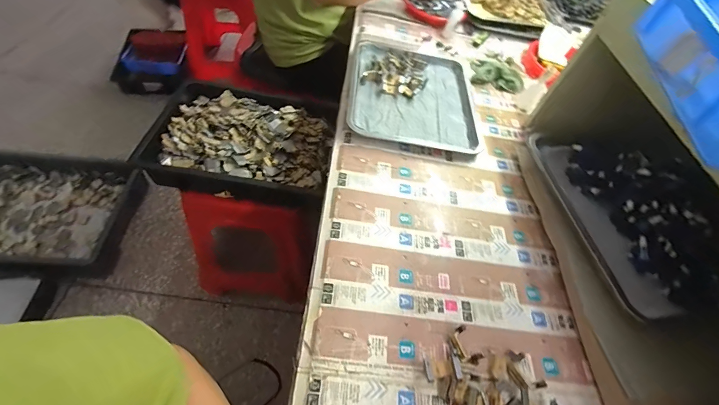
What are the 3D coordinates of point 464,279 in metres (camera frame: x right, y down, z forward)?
(0.151, 0.111, 0.477)

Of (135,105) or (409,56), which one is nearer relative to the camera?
(409,56)

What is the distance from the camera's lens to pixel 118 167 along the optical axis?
1.224m

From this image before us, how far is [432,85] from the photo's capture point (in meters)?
0.709

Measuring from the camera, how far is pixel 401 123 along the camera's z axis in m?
0.641

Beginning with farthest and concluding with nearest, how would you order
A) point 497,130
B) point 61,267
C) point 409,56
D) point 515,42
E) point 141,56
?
point 141,56 → point 61,267 → point 515,42 → point 409,56 → point 497,130

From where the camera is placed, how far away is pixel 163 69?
5.188 feet

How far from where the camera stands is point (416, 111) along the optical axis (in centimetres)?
66.8

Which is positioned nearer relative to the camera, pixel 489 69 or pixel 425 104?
pixel 425 104

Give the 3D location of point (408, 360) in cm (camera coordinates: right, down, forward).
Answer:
(5.9, 19.2, 40.4)

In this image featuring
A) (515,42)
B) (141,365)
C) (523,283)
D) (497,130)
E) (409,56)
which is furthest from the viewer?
(515,42)

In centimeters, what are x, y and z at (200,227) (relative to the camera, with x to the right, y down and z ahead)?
(-39.8, 6.1, 83.2)

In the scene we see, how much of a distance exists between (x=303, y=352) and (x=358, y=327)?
0.235 feet

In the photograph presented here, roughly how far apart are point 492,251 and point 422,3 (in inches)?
27.56

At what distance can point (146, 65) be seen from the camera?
5.078ft

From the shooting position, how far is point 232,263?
946mm

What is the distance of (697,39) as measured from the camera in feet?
0.939

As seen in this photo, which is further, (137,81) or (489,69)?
(137,81)

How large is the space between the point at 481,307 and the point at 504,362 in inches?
2.80

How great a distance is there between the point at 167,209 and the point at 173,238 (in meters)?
0.133

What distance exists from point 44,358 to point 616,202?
2.352 ft

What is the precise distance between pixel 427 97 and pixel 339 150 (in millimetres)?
243

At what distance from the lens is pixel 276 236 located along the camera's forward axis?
94.4 centimetres
